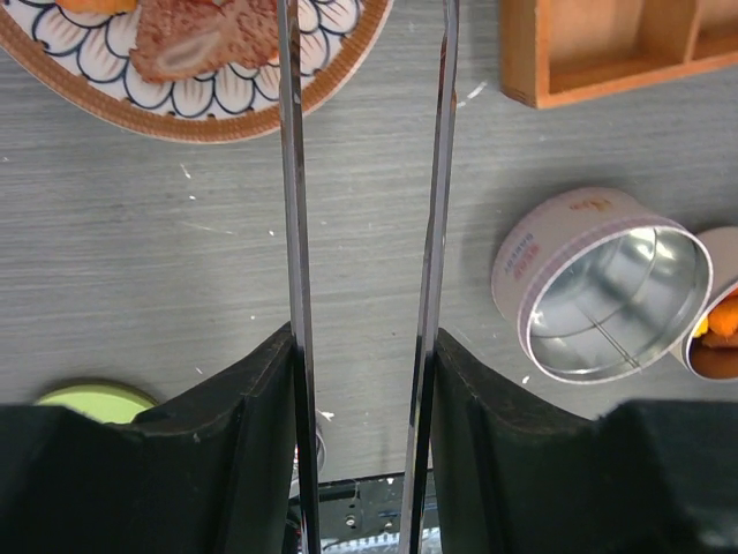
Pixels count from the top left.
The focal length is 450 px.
What's the fingertip-to-target distance if the target is the patterned plate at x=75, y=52 (centimetres)? Tell me briefly.
20.7 cm.
